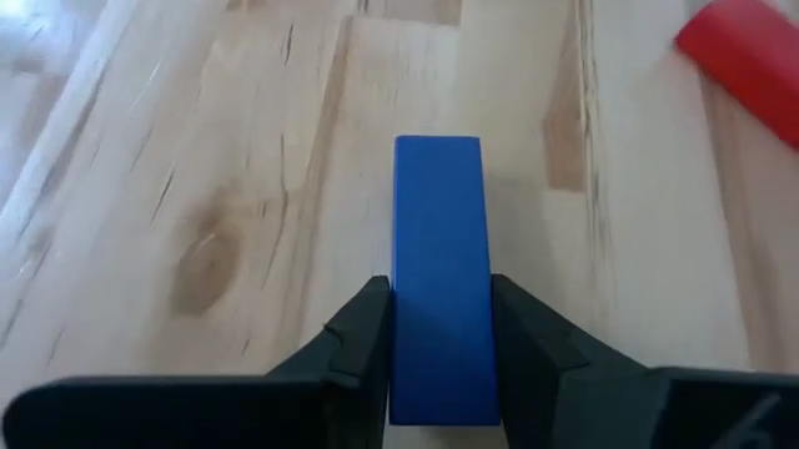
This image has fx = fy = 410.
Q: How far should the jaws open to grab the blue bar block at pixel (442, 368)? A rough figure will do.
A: 0.02 m
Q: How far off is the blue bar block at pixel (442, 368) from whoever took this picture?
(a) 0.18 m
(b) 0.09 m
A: b
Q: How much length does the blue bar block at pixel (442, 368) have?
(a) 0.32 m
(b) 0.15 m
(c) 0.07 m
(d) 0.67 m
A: c
